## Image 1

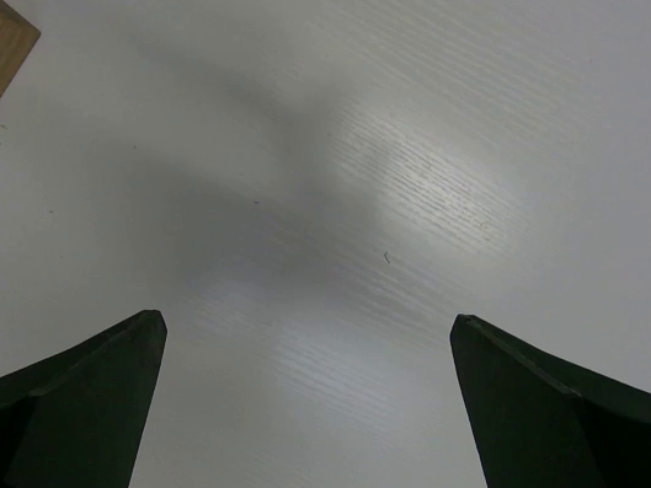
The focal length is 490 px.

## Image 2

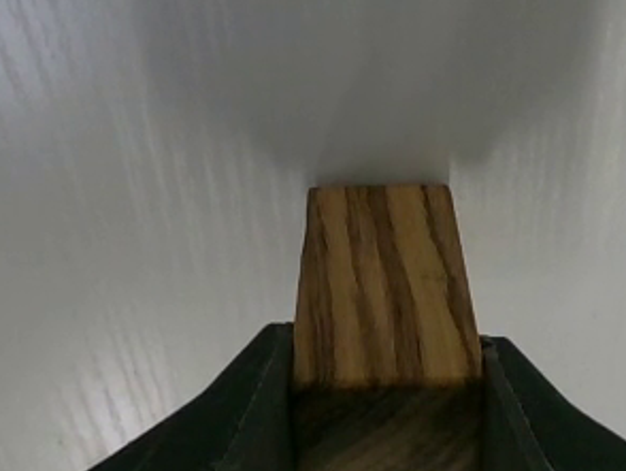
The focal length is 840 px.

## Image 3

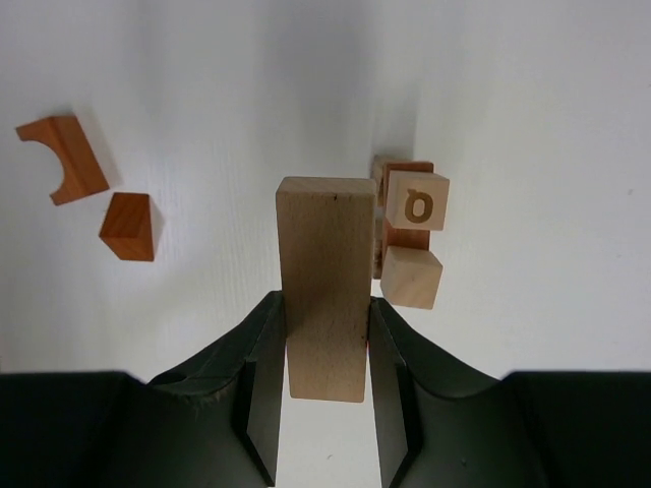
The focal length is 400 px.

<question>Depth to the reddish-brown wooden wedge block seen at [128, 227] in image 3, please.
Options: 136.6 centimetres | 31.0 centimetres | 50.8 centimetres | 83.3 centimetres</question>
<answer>31.0 centimetres</answer>
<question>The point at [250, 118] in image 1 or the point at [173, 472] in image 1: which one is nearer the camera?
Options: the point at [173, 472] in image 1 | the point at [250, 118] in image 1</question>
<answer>the point at [250, 118] in image 1</answer>
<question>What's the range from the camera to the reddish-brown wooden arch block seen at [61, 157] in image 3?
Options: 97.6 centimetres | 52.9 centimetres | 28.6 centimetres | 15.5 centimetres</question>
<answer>28.6 centimetres</answer>
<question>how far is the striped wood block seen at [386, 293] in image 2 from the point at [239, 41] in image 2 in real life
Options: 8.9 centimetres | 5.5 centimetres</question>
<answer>5.5 centimetres</answer>
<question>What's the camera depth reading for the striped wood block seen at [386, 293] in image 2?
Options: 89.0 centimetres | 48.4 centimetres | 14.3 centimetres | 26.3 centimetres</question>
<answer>14.3 centimetres</answer>
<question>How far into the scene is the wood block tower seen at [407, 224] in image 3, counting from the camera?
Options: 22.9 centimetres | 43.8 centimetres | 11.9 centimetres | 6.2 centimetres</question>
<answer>22.9 centimetres</answer>
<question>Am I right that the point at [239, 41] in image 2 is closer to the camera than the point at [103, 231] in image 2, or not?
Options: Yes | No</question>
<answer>Yes</answer>
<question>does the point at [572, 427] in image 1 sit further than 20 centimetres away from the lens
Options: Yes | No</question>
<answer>No</answer>
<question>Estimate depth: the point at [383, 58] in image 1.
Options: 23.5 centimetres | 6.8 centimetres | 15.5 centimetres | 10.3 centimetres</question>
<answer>23.5 centimetres</answer>
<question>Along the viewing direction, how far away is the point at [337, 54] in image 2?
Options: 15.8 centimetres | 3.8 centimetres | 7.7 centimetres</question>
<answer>15.8 centimetres</answer>
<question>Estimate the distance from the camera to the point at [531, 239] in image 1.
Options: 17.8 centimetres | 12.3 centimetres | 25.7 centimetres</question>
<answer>25.7 centimetres</answer>
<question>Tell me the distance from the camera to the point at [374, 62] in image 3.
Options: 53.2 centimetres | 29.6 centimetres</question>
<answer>29.6 centimetres</answer>
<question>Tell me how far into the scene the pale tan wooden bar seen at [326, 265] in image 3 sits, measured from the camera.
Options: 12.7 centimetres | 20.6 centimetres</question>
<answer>12.7 centimetres</answer>
